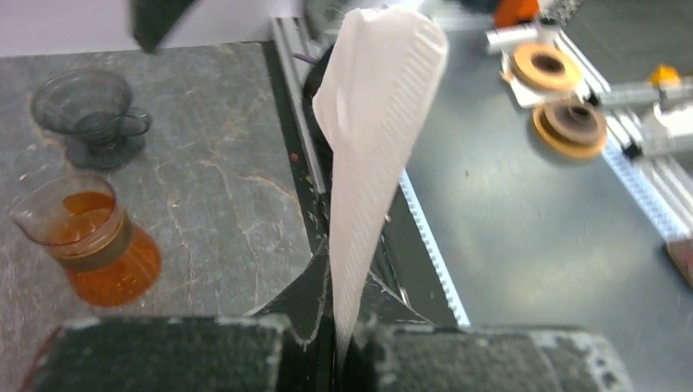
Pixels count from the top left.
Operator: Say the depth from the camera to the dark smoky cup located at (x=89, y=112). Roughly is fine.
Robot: 20 inches
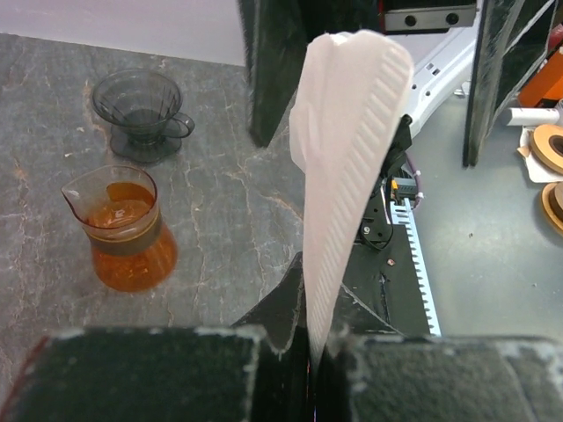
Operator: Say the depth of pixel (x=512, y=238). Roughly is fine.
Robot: 22 inches
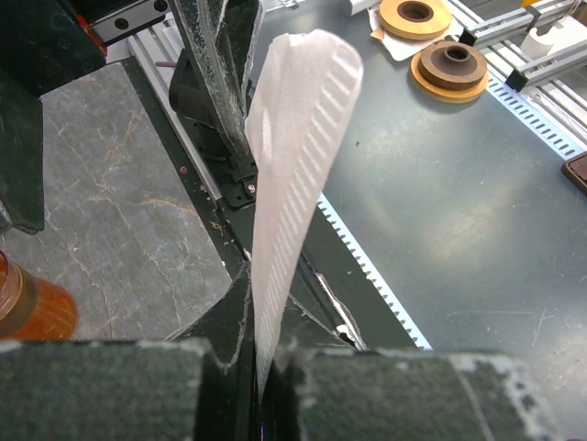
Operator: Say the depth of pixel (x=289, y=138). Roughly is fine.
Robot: 3 inches
